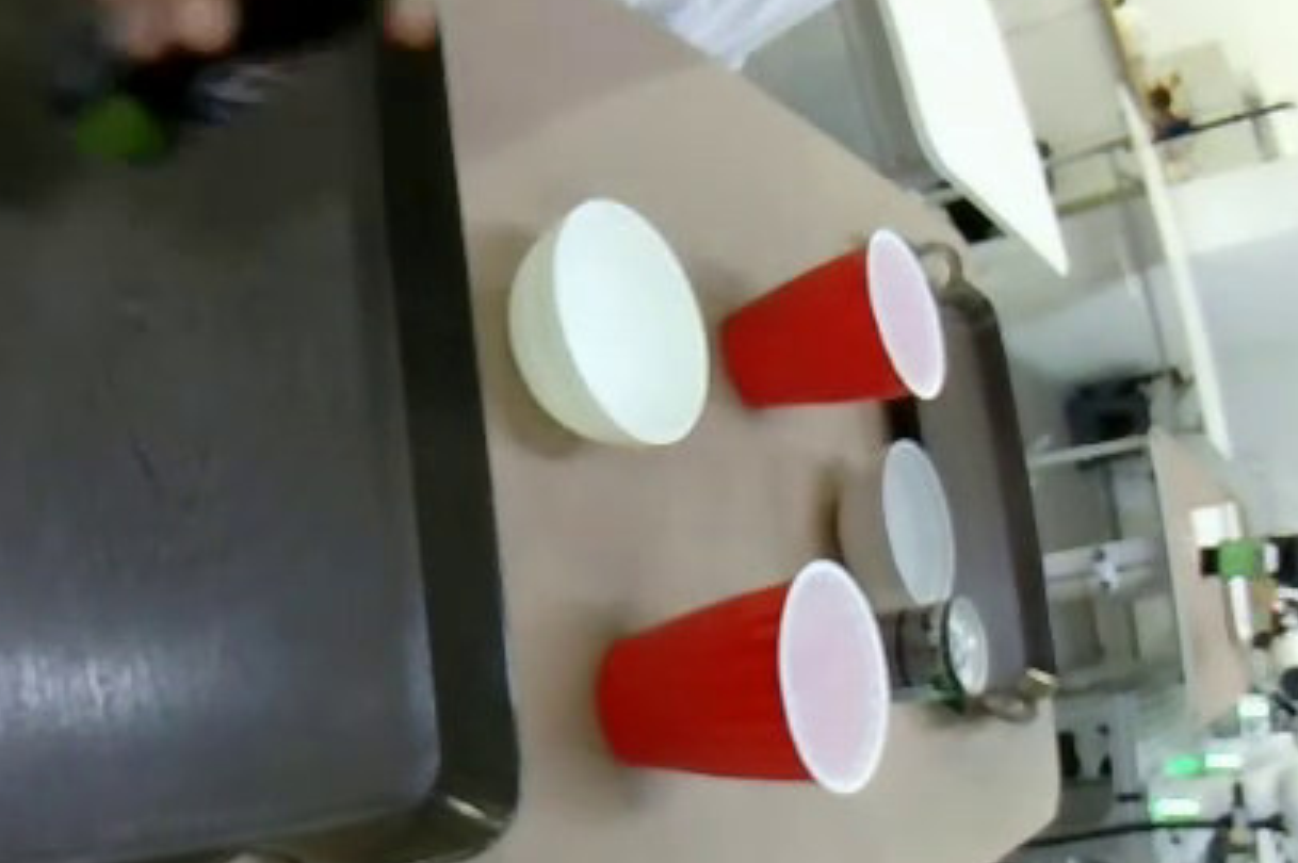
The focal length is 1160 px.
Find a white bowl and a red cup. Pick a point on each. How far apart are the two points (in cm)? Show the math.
White bowl: at (605, 314), depth ≈ 49.2 cm
Red cup: at (768, 682), depth ≈ 45.0 cm
Offset in the image plane ≈ 16.6 cm
Depth offset = 49.2 - 45.0 = 4.2 cm
Total distance = sqrt(offset in the image plane^2 + depth offset^2) = sqrt(16.6^2 + 4.2^2) = 17.1 cm
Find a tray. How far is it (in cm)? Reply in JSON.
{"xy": [107, 570], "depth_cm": 33.7}
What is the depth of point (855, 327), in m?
0.597
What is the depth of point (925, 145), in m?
1.146
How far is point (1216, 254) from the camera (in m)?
3.484
